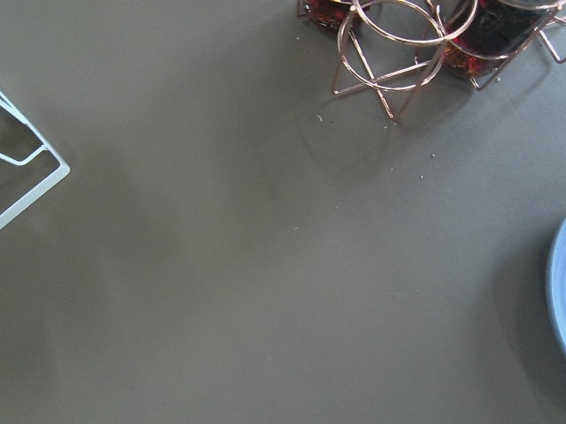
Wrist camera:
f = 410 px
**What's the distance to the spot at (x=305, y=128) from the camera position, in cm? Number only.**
37.4

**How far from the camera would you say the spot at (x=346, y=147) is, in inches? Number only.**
14.6

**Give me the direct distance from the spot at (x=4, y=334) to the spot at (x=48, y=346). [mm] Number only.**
37

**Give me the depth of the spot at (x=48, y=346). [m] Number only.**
0.323

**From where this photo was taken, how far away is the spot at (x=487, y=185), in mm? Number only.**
366

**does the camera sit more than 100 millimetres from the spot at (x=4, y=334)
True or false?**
true

